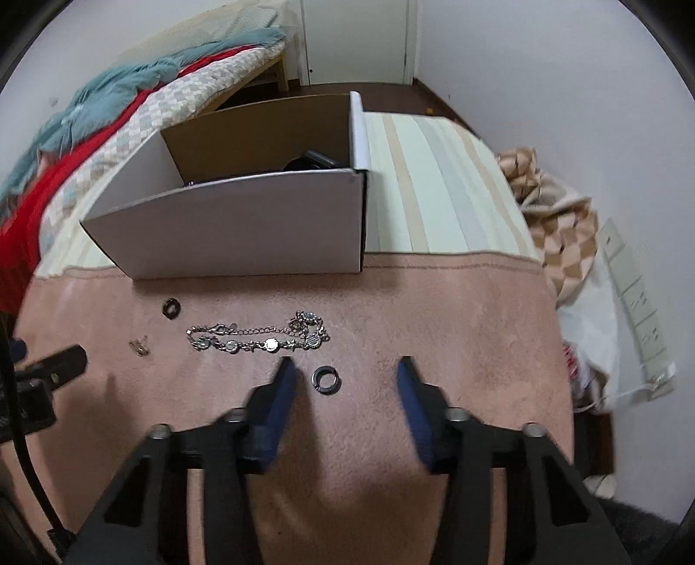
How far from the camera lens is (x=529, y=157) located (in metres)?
0.475

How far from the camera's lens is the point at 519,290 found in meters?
0.143

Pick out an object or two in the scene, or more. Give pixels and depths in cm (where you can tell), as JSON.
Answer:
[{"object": "dark ring", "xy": [326, 380]}, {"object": "box", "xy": [243, 234], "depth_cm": 12.4}]

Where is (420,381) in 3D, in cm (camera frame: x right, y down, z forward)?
(2.8, 3.3, 9.6)

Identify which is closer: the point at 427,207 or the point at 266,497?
the point at 266,497

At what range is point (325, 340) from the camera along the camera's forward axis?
0.131 meters

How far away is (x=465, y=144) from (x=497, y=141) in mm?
931

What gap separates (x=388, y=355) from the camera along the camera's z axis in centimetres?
12.7

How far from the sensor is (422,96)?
1474mm

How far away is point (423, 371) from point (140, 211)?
0.536 ft

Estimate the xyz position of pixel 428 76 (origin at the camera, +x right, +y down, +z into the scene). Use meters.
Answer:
(0.583, -1.539, 1.355)

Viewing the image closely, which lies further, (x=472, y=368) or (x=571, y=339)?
(x=571, y=339)

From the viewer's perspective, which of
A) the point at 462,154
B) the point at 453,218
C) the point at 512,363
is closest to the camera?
the point at 512,363

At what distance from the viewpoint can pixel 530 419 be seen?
0.104 metres

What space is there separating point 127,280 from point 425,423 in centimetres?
21.6

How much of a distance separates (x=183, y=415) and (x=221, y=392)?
2.6cm

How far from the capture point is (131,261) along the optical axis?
0.447ft

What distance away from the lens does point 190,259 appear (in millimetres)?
138
